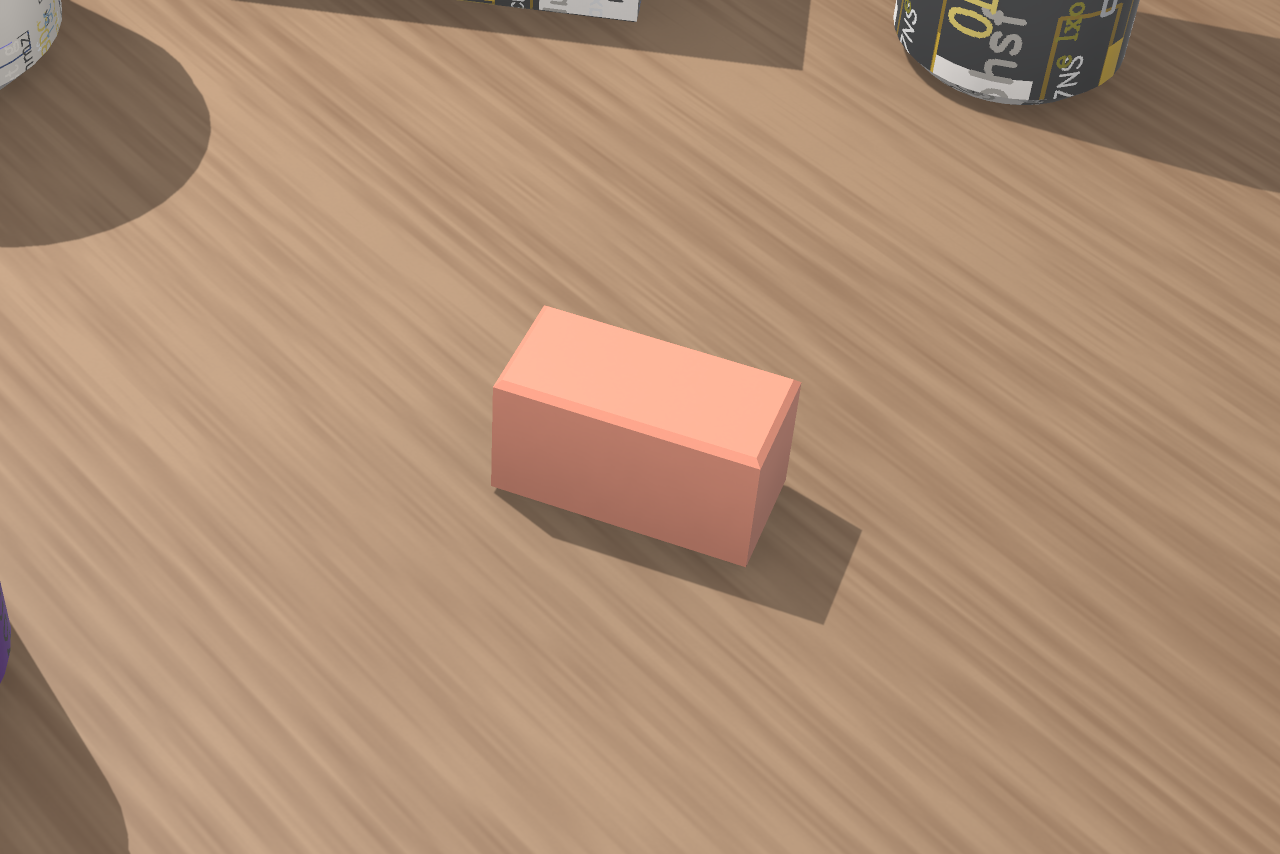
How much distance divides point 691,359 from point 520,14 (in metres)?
0.173

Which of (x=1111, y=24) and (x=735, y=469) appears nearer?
(x=735, y=469)

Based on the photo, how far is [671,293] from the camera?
1.590ft

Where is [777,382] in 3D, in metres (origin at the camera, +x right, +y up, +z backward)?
(0.027, 0.009, -0.420)

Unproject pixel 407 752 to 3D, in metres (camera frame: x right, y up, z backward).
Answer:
(-0.043, -0.060, -0.389)

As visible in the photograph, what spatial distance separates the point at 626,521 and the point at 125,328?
0.124m

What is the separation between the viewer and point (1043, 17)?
1.706 ft

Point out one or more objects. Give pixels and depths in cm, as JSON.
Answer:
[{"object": "block", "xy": [643, 434], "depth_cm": 41.0}]

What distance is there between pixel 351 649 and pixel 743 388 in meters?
0.092

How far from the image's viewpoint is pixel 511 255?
19.32 inches

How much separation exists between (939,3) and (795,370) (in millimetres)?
120

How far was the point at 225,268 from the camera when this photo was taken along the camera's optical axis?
481mm

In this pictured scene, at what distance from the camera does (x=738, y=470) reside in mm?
407

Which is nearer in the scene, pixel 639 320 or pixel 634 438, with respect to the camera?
pixel 634 438

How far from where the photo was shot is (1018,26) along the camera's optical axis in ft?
1.714

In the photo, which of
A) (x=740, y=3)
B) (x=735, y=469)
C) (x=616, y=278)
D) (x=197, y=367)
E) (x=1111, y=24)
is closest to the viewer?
(x=735, y=469)

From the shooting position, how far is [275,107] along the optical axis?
1.723 feet

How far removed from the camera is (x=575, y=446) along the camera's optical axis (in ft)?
1.374
